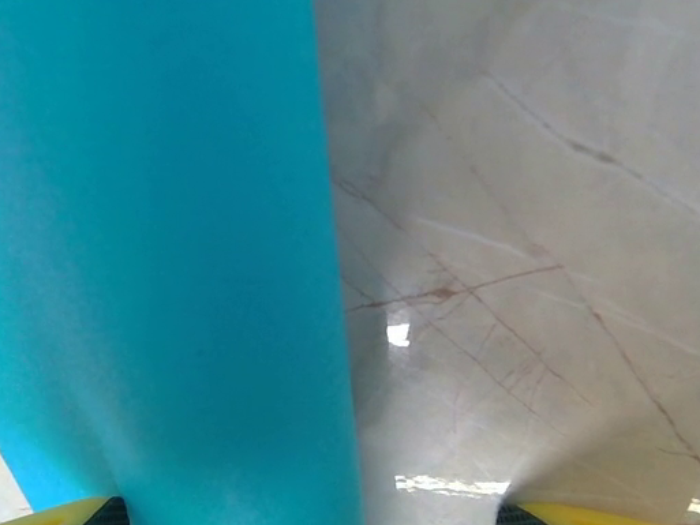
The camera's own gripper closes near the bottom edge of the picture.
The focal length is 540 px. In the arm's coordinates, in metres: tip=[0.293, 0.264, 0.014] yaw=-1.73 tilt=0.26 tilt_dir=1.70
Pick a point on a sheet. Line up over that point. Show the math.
Sheet: at (141, 265)
Going straight down, the gripper lands at: (322, 514)
Offset right in the picture ≈ -0.027 m
Offset up in the picture ≈ 0.045 m
Picture right, in the arm's axes = (cos(yaw), sin(yaw)) = (cos(-1.73), sin(-1.73)) = (-0.159, -0.987)
Picture up, in the arm's axes = (-sin(yaw), cos(yaw)) = (0.987, -0.159)
Move = offset right · picture right + offset up · picture up = -0.027 · (-0.159, -0.987) + 0.045 · (0.987, -0.159) = (0.049, 0.019) m
Target = tip + move = (0.293, 0.264) + (0.049, 0.019) = (0.342, 0.283) m
Length of the move = √(0.049² + 0.019²) = 0.053 m
Lined up before moving (within 0.02 m)? 0.053 ≥ 0.02, so no
